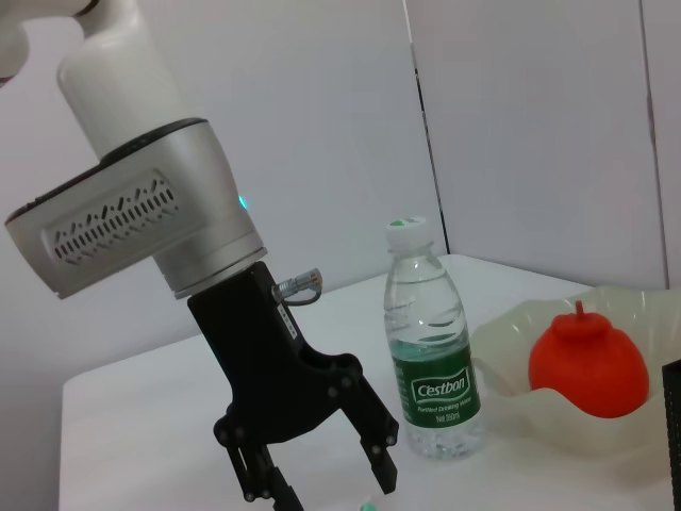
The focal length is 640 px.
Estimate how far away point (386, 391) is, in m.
0.61
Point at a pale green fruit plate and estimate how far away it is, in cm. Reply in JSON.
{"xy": [511, 335], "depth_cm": 56.5}
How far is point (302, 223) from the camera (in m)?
0.94
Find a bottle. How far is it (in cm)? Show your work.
Location: (431, 363)
Edge pixels: (405, 219), (451, 459)
Span in pixels = sqrt((451 - 405)^2 + (459 - 219)^2) = 244 px
True span: about 18.0 cm
Distance from the camera = focal length * true span / span in pixels = 640 * 18.0 / 244 = 47.2 cm
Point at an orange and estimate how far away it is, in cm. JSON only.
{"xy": [587, 367], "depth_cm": 47.9}
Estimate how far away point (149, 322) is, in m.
0.88
